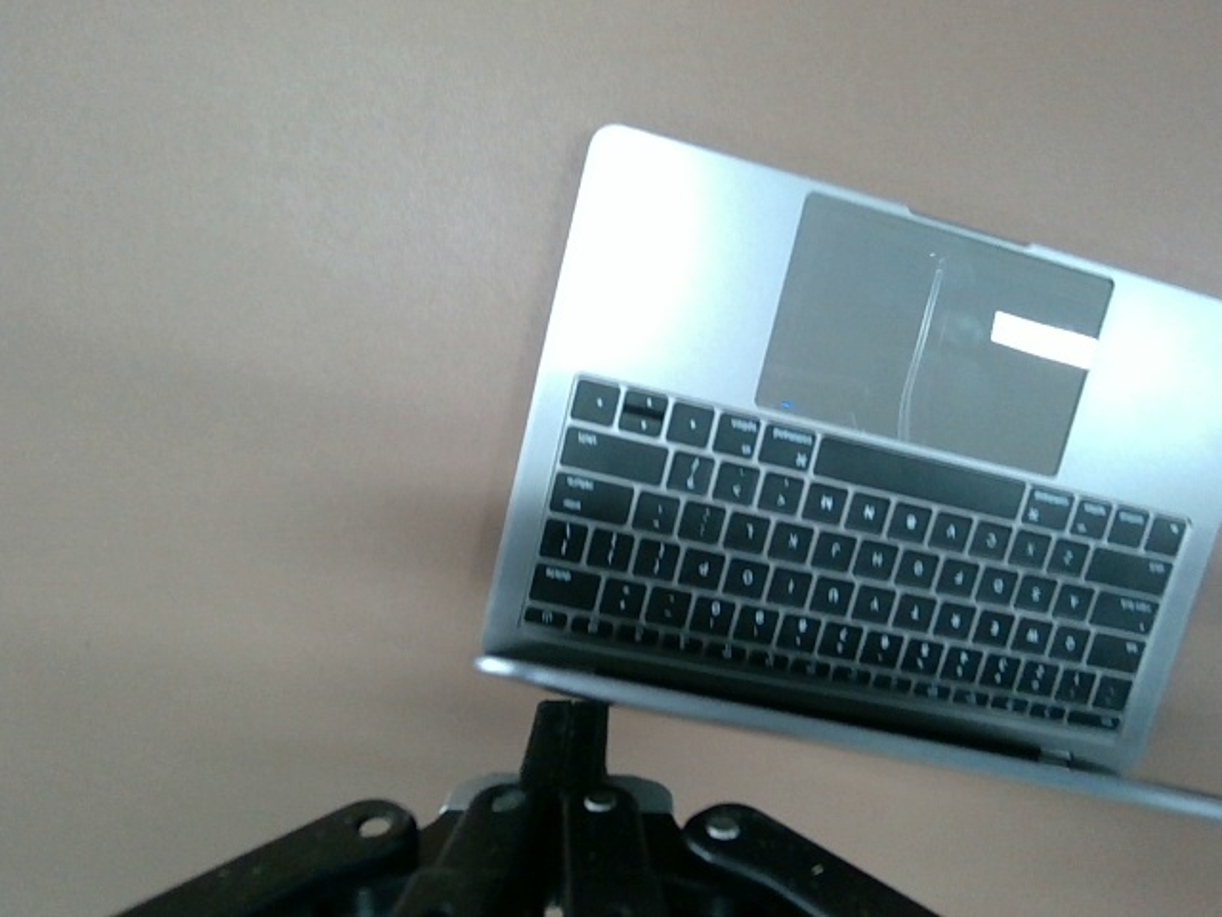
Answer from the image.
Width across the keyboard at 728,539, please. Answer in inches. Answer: The span of the keyboard at 728,539 from edge to edge is 4.1 in.
